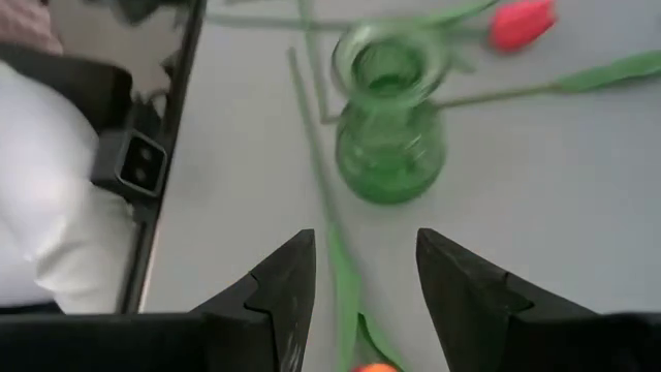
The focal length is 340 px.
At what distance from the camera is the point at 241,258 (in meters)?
0.253

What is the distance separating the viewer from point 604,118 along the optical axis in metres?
0.246

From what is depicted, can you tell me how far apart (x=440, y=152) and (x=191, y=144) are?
0.211m

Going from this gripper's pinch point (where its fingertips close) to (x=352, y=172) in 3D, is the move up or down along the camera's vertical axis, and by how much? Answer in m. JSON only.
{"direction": "up", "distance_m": 0.028}

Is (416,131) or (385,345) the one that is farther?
(385,345)

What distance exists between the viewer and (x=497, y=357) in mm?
63

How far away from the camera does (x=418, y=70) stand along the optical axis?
148mm

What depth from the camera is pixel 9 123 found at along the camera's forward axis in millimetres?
227

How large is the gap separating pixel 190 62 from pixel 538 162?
317 mm

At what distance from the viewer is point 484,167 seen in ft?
0.813

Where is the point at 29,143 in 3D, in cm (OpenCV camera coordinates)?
(-20.9, -3.0, 22.9)

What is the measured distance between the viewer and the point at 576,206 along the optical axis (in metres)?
0.229

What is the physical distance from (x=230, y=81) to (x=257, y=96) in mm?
34

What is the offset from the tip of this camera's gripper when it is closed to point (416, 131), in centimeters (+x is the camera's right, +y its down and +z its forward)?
(3.1, -4.7, 6.3)

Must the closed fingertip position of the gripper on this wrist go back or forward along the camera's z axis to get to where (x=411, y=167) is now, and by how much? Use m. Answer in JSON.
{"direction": "forward", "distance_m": 0.075}

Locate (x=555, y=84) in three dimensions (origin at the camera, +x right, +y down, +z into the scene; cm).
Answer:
(17.2, -8.0, 26.0)

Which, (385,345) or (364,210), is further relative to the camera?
(364,210)

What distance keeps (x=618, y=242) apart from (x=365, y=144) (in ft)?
0.601

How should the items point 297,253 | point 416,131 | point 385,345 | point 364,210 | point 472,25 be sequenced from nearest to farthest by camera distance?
point 297,253, point 416,131, point 385,345, point 364,210, point 472,25

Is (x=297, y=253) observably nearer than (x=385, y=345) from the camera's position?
Yes

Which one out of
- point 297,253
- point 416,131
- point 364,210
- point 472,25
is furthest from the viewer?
point 472,25

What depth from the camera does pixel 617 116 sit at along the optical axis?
245 mm

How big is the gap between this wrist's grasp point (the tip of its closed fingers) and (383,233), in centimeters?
13.8

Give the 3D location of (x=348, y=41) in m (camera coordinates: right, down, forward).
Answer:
(0.006, -0.064, 0.148)

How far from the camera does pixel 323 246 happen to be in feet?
0.812

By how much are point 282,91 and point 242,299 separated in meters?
0.259

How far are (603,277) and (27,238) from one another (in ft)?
1.270
